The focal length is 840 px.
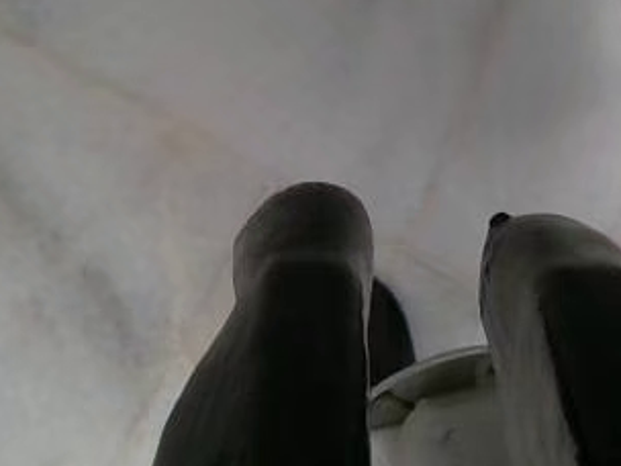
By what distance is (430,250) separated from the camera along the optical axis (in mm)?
620

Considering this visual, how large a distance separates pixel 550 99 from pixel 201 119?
0.265 meters

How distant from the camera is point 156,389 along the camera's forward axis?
62.7cm

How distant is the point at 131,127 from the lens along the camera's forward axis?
0.615 meters

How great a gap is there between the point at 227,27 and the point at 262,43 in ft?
0.095

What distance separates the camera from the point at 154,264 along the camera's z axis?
622mm

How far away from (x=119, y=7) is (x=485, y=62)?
0.279 m

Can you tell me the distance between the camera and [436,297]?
0.621 metres

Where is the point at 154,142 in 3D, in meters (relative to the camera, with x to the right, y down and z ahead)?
(-0.116, -0.068, 0.616)

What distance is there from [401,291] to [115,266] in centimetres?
21.3

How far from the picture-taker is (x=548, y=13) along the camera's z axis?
609mm

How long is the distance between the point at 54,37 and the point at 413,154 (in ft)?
0.929

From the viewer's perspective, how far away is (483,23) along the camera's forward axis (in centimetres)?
61.0

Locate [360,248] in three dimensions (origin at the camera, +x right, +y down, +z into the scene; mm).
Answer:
(6, 2, 97)

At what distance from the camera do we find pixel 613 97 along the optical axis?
0.611 m

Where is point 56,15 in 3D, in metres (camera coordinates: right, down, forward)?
(-0.191, -0.163, 0.610)

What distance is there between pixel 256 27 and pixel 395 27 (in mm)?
105

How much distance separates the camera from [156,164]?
617 millimetres
